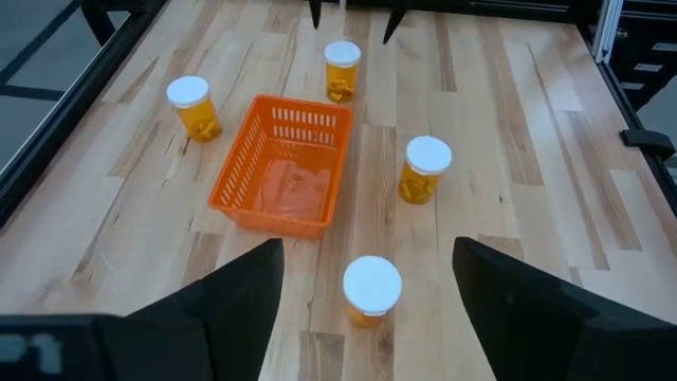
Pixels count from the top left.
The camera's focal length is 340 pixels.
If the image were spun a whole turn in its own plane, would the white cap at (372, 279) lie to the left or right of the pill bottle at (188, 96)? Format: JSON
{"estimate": "right"}
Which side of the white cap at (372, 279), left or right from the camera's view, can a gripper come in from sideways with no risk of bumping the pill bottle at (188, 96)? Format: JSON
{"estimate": "right"}
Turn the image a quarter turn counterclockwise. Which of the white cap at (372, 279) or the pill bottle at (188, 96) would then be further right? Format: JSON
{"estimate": "the white cap"}
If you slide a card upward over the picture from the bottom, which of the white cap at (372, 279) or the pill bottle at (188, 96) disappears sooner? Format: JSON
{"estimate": "the white cap"}
